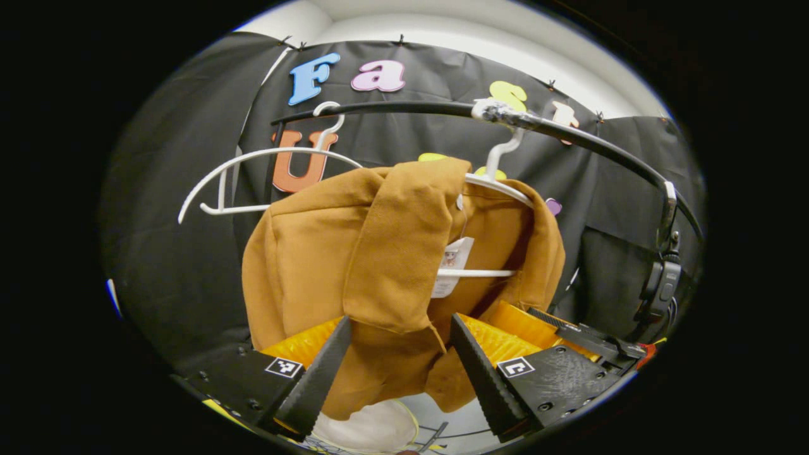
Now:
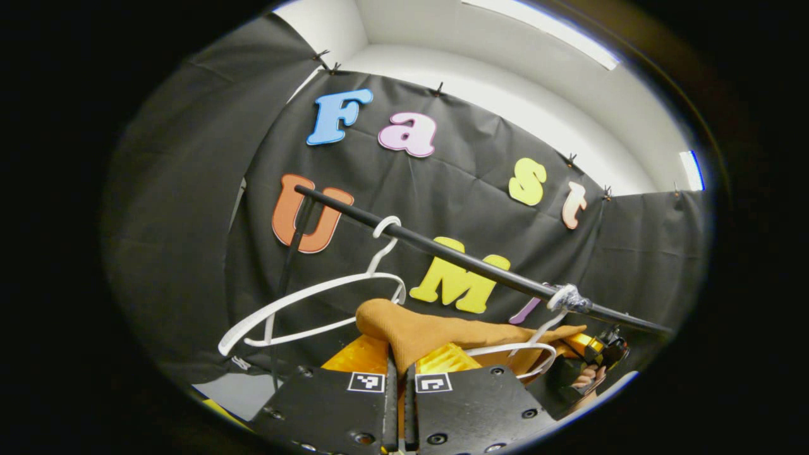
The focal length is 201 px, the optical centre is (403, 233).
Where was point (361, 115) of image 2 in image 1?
[332, 72]
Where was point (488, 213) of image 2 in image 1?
[472, 128]
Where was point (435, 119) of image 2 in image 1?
[401, 62]
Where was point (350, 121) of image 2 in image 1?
[323, 78]
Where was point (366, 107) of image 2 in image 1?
[336, 65]
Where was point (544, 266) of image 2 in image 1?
[548, 179]
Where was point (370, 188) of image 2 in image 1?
[351, 123]
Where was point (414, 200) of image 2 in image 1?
[394, 125]
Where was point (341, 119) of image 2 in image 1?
[315, 79]
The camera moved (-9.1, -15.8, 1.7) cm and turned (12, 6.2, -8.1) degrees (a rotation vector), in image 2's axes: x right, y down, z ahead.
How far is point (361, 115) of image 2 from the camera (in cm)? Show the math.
In image 1: (332, 72)
Lens distortion: too large to triangulate
Estimated depth ≈ 61.1 cm
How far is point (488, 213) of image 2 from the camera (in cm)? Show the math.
In image 1: (472, 128)
Lens distortion: too large to triangulate
Estimated depth ≈ 67.2 cm
